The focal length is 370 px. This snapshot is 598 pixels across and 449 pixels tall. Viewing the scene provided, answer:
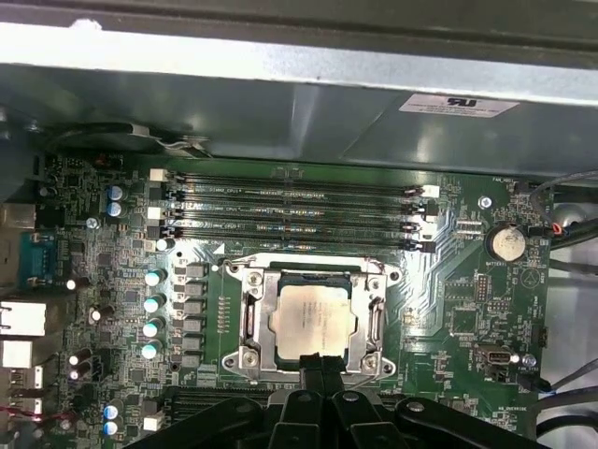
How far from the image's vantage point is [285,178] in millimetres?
217

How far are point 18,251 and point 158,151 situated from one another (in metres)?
0.09

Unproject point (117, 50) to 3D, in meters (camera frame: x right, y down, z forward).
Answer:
(-0.033, -0.032, 0.066)

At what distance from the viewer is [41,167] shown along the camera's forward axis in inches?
6.95

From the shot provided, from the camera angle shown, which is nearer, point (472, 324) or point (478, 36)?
point (478, 36)

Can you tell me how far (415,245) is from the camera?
211 mm

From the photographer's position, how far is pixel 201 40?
6.6 centimetres

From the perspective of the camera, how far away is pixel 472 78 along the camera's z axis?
0.07 metres

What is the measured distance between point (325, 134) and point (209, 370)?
0.15 m

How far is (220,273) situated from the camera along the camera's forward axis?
218 mm

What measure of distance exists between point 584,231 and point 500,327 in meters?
0.08

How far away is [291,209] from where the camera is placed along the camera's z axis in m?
0.22

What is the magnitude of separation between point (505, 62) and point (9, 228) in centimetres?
22.9

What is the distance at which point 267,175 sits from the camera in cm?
21.7

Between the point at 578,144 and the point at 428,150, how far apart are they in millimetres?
57

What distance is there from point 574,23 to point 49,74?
13.3 cm

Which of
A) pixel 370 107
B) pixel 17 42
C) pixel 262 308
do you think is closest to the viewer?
pixel 17 42

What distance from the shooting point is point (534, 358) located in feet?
0.74

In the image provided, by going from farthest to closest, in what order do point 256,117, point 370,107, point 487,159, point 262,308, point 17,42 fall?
1. point 262,308
2. point 487,159
3. point 256,117
4. point 370,107
5. point 17,42

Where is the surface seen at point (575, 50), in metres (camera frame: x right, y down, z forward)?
(0.052, -0.034, 0.069)

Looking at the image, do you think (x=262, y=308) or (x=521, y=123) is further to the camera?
(x=262, y=308)

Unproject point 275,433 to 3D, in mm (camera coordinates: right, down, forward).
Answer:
(-6, 50, 90)

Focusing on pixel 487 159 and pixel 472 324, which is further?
pixel 472 324
